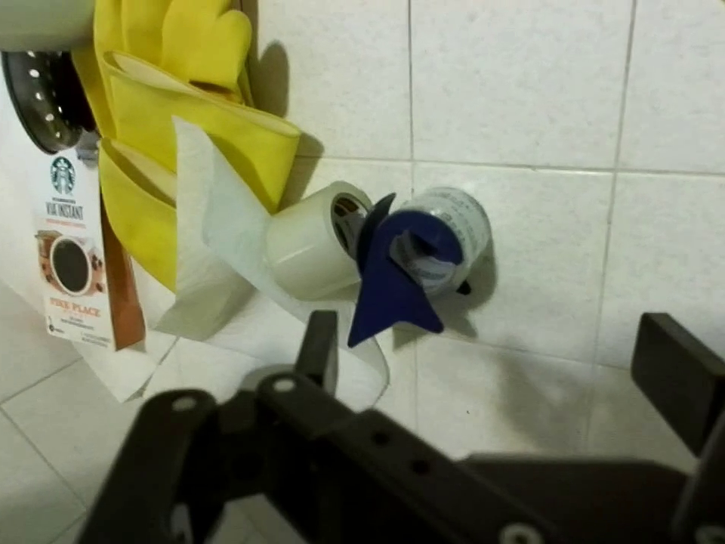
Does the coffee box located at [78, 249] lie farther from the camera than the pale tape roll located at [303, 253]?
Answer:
Yes.
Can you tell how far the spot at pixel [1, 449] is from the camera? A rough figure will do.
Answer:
Roughly 42 cm.
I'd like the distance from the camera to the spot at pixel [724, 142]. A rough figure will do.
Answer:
Roughly 25 cm.
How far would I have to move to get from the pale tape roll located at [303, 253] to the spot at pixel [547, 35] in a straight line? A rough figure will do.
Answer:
Roughly 16 cm.
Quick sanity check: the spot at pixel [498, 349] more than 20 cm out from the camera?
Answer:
Yes.
